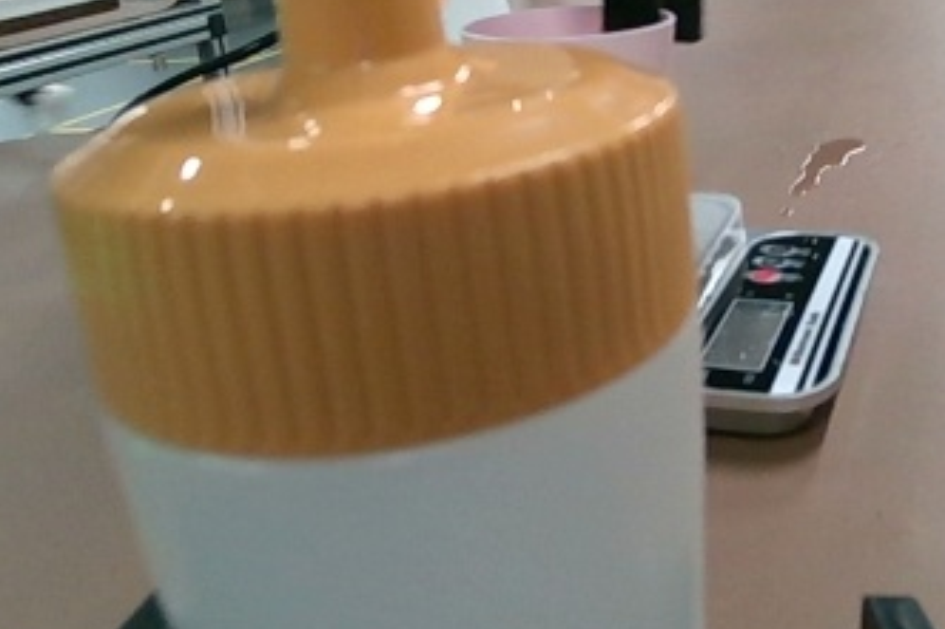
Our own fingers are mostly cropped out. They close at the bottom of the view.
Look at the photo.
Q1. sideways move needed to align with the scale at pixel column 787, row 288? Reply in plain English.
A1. Relative to the jaws, the side-to-side position of the scale at pixel column 787, row 288 is 74 millimeters right.

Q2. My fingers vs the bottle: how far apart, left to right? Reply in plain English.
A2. Laterally, the bottle lies away from the gripper tips by 5 millimeters left.

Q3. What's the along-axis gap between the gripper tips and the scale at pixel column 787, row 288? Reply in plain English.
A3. Along the tool axis, the scale at pixel column 787, row 288 sits beyond the tool tip by 239 millimeters.

